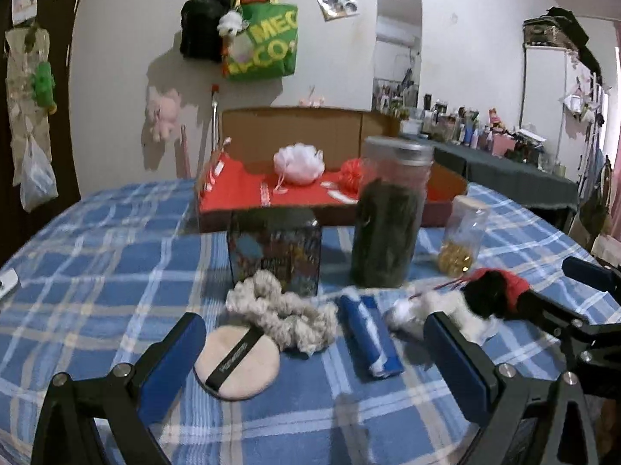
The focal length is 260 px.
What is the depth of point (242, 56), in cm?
89.2
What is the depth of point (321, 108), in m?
0.476
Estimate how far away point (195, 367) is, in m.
0.133
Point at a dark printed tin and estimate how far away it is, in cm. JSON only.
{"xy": [274, 247], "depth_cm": 18.6}
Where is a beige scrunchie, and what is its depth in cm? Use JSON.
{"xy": [284, 312], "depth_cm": 17.5}
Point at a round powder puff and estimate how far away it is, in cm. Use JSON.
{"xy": [236, 364], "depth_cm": 14.0}
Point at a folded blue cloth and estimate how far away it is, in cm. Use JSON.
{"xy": [371, 337], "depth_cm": 16.2}
